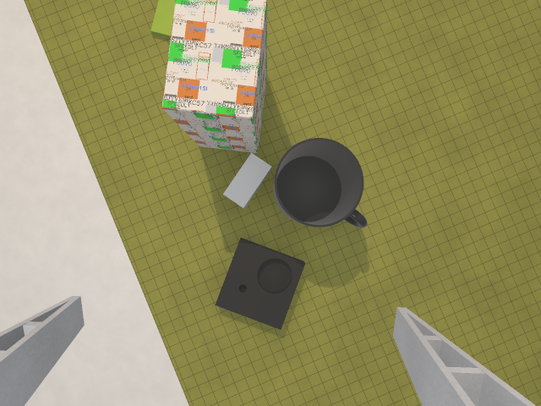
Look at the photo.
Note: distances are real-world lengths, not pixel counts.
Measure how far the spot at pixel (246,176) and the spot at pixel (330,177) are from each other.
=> 11.5 centimetres
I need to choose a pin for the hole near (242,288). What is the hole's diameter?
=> 1.0 centimetres
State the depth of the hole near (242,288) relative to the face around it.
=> 0.8 centimetres
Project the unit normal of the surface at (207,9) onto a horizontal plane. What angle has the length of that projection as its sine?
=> 0 degrees
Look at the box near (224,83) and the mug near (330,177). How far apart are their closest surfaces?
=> 3.6 centimetres
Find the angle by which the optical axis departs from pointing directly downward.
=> 2 degrees
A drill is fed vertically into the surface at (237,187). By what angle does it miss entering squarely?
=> 0 degrees
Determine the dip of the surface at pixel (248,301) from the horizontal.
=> 0 degrees
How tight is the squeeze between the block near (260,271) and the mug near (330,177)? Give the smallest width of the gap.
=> 4.6 centimetres
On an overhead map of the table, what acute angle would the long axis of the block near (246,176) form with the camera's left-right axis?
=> 56 degrees
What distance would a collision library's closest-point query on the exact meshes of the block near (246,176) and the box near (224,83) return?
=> 0.5 centimetres
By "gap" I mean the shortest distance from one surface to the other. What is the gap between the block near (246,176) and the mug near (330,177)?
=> 0.9 centimetres
